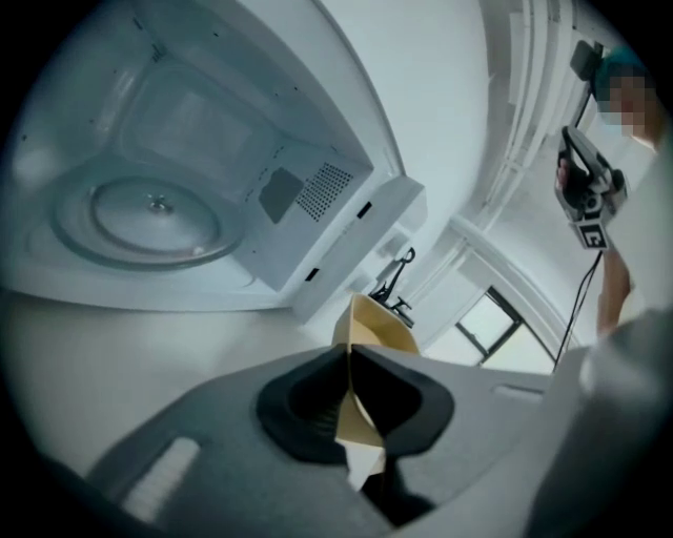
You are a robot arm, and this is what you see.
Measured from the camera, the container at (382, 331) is 185 mm away.
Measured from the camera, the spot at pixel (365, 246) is 204 mm away.
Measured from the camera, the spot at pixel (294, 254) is 203 mm away.
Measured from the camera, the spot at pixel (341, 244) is 216 mm away.
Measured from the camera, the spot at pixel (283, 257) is 213 mm away.
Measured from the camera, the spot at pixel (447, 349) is 2465 mm away.
